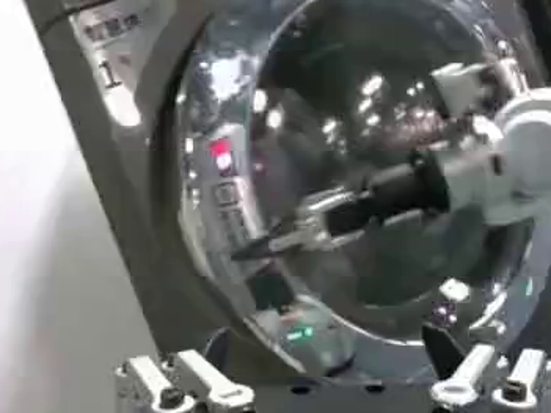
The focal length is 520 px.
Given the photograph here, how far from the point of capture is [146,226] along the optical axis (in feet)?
2.12

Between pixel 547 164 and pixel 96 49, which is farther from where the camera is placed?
pixel 96 49

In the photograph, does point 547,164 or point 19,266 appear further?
point 19,266

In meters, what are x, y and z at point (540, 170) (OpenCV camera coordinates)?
(0.230, -0.031, 0.434)

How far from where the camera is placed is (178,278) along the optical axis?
0.65 meters

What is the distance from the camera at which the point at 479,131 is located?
45.2cm

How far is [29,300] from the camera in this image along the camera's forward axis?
137.9 cm

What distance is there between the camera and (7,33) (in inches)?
56.38

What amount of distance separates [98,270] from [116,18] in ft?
2.99

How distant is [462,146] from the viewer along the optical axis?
1.467ft

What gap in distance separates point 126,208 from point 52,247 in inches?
34.00

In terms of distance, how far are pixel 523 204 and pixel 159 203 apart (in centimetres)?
41.6

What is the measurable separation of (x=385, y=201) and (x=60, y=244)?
3.846 ft

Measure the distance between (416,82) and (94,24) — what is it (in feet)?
1.34

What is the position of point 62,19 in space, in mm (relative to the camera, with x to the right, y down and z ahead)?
(-260, -229, 657)

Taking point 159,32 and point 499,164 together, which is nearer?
point 499,164

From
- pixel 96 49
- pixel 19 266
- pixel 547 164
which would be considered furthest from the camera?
pixel 19 266

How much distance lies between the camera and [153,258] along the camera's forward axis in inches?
25.36

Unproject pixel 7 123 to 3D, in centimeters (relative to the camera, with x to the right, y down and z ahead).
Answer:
(-70.4, -21.8, 141.1)

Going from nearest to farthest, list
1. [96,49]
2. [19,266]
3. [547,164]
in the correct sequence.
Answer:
1. [547,164]
2. [96,49]
3. [19,266]

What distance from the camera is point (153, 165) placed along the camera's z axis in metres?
0.65

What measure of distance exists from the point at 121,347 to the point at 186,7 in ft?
3.35

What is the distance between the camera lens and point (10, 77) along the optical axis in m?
1.42
